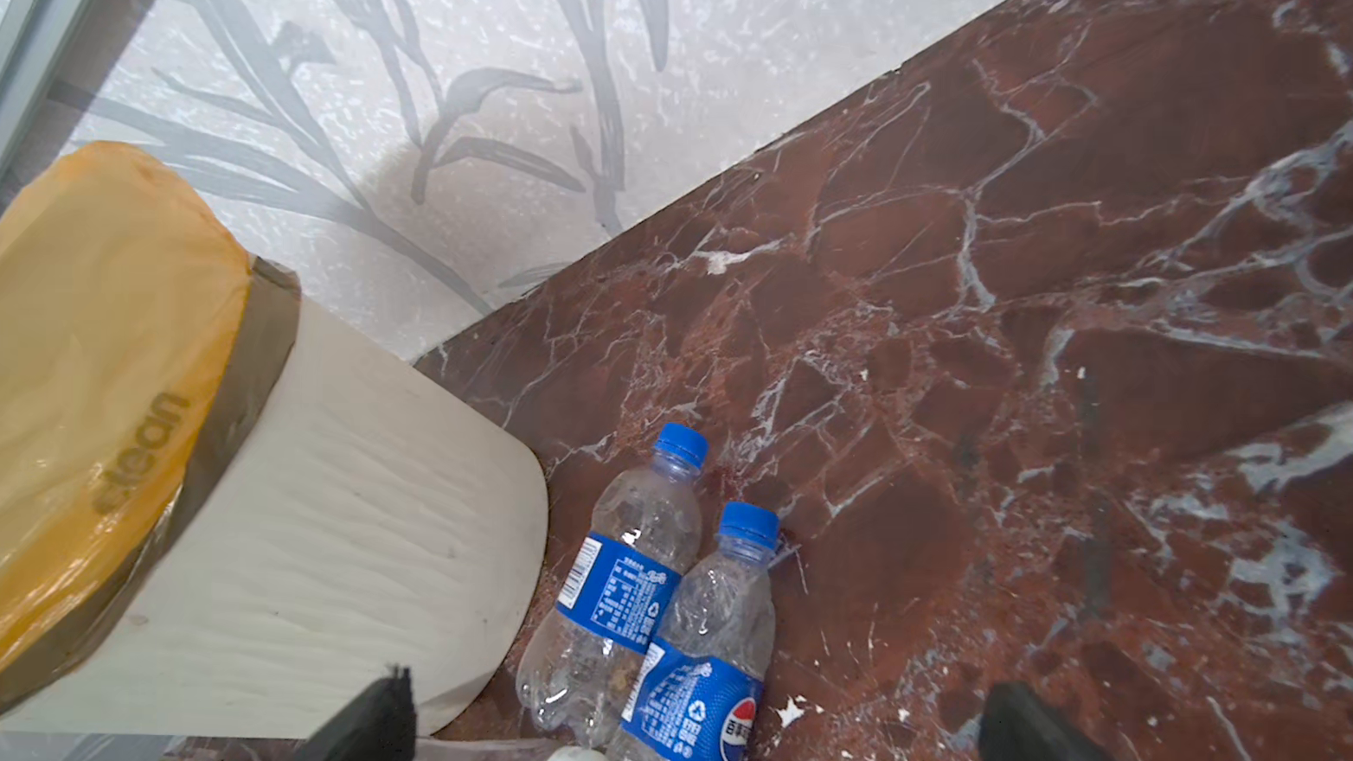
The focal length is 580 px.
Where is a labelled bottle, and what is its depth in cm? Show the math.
Position in the image: (580, 661)
Edge pixels: (574, 561), (668, 603)
Size in the image = √((668 − 574)² + (603 − 561)²) = 103 px
True size ≈ 5.3 cm
Depth = focal length × true size / size in the image = 580 × 5.3 / 103 = 29.8 cm
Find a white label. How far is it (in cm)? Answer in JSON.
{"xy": [592, 546], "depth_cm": 31.0}
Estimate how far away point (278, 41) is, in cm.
46.3
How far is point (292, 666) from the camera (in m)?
0.300
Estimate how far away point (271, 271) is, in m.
0.325
